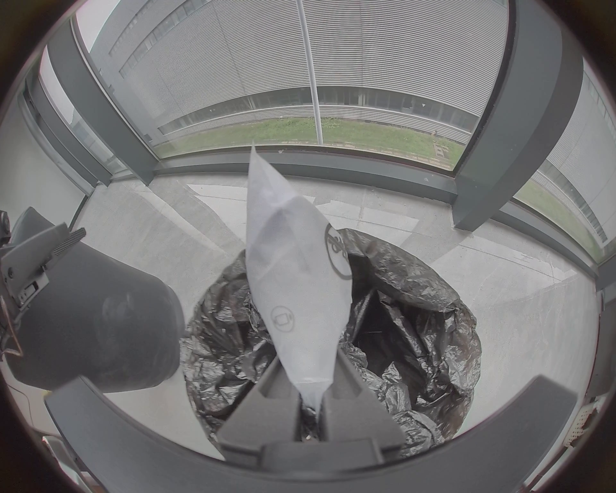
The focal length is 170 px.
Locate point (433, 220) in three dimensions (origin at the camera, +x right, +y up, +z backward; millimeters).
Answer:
(336, 70, -377)

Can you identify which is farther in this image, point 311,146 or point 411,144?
point 311,146

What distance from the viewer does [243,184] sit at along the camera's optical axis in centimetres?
53.7

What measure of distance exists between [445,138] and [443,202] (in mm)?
181

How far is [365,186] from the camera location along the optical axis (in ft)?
1.481

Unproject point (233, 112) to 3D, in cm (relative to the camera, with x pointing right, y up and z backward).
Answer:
(-25.2, 45.7, -43.9)

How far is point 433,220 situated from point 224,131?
74.8 cm

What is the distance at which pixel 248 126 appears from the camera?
46.8 cm

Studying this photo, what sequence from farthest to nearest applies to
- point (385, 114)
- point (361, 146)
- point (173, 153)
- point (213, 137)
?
point (173, 153) > point (213, 137) > point (361, 146) > point (385, 114)

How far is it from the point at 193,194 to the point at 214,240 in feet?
0.955

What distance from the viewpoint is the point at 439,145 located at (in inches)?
13.43

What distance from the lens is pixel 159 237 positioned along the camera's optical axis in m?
0.509

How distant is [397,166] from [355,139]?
0.146m

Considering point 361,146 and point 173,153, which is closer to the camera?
point 361,146

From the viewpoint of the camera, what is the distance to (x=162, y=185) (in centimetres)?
67.4

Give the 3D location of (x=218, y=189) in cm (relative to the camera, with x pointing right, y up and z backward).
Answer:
(-32.7, 21.4, -55.1)

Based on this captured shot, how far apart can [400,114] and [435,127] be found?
0.103 meters

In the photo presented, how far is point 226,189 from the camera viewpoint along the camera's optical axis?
0.540 m

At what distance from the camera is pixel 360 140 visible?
0.427 metres

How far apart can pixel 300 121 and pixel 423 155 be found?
37.4 centimetres

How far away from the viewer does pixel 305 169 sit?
47.3 centimetres

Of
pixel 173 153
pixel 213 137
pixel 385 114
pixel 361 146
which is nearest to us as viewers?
pixel 385 114
